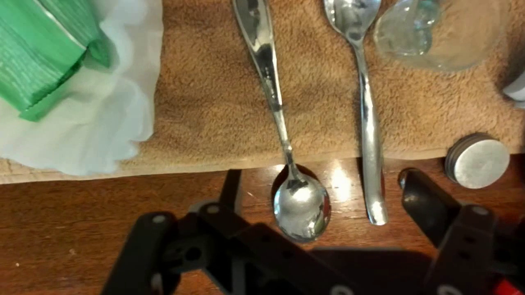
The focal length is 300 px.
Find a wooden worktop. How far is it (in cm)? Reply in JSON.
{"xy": [62, 229], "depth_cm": 23.6}
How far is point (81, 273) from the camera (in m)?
0.245
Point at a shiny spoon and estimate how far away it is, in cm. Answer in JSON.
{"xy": [272, 92], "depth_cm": 20.9}
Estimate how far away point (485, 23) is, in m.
0.208
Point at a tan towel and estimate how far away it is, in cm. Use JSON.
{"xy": [201, 82], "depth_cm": 20.8}
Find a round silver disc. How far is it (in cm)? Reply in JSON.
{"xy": [482, 164], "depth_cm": 22.9}
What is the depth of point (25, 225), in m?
0.234
